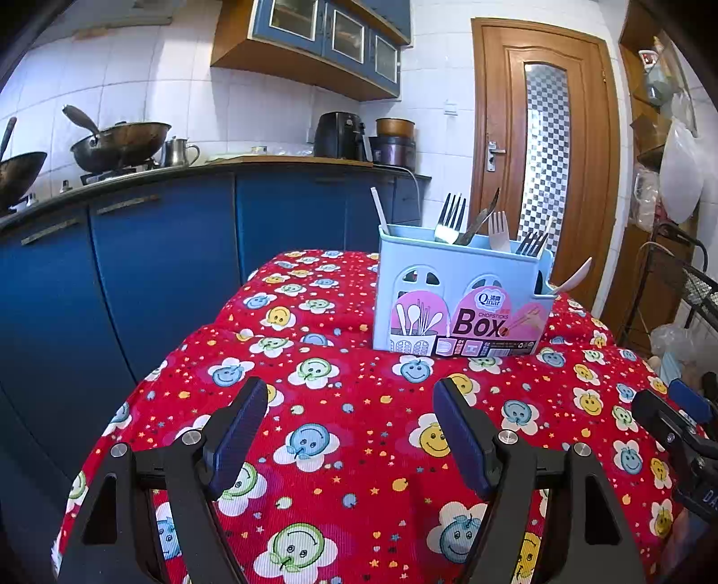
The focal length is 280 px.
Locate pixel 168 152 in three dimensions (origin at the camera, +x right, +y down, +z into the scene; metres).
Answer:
(-0.668, -0.560, 0.722)

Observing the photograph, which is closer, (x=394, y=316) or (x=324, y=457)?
(x=324, y=457)

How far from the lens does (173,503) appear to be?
0.04m

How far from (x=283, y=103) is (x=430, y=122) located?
2.823 feet

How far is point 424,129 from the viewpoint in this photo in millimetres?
1394

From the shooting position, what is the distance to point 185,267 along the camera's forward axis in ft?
1.91

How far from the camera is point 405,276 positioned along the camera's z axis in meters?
0.23

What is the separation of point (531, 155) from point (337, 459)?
164.1cm

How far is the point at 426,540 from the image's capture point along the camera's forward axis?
10.3 cm

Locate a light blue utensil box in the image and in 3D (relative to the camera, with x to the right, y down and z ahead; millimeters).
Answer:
(457,296), at (91, -10, 229)

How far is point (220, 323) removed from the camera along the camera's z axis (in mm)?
299

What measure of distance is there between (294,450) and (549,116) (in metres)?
1.75

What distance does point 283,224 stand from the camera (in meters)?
0.80

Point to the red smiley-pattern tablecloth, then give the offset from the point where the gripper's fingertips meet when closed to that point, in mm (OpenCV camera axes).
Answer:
(350, 449), offset (-2, 55, 30)

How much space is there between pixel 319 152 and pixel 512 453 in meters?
1.40

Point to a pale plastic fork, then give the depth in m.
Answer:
(499, 231), 0.256 m

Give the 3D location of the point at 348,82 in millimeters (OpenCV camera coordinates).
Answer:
(-27, -1226, 1148)

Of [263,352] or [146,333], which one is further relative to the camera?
[146,333]

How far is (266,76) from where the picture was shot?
0.96 meters

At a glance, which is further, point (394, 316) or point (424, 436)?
point (394, 316)

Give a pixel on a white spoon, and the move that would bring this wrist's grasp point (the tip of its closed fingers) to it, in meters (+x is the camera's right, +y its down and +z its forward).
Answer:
(576, 276), offset (0.213, -0.065, 0.069)
